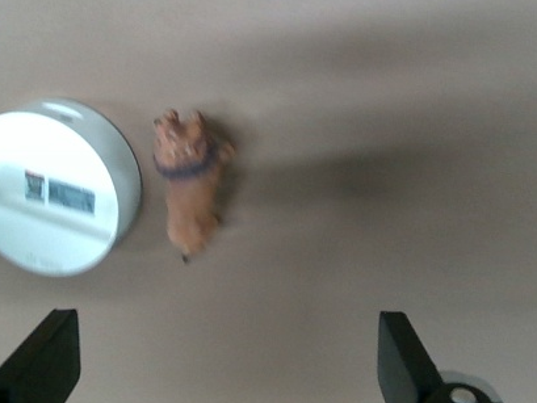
Relative to the end effector, the lion statue at column 191, row 180 falls on the left.
The fingertips would draw level with the white stand at column 54, row 190 after a forward move of 180 mm.
In the gripper's frame, the lion statue at column 191, row 180 sits relative to its pointing line, up or down, at 24 mm up.
The axial distance from the jaws to the lion statue at column 191, row 180 is 120 mm.
The off-center distance of the white stand at column 54, row 190 from the gripper centerline is 131 mm to the left.
